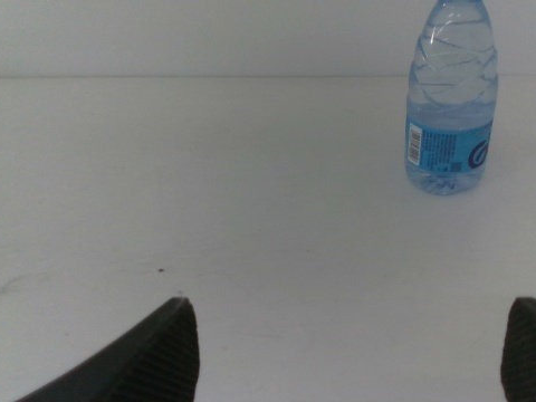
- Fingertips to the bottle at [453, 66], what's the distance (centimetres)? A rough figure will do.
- approx. 27 centimetres
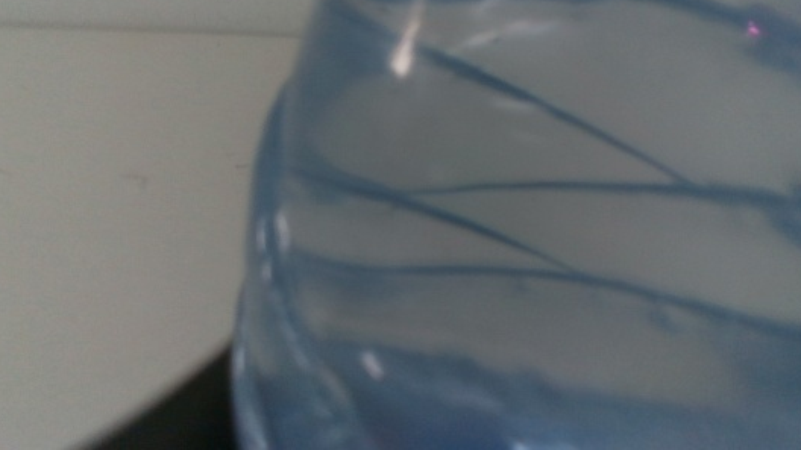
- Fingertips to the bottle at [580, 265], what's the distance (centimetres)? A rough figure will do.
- approx. 9 centimetres
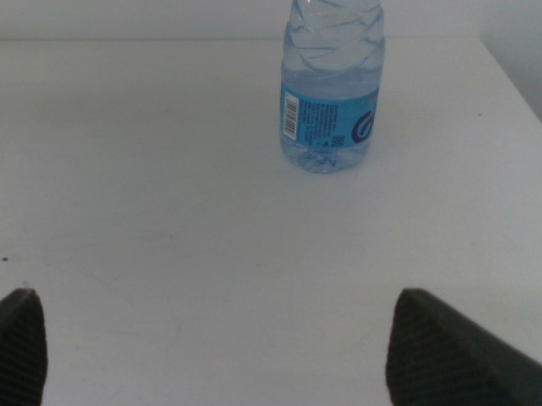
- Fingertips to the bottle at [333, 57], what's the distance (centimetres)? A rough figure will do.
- approx. 27 centimetres
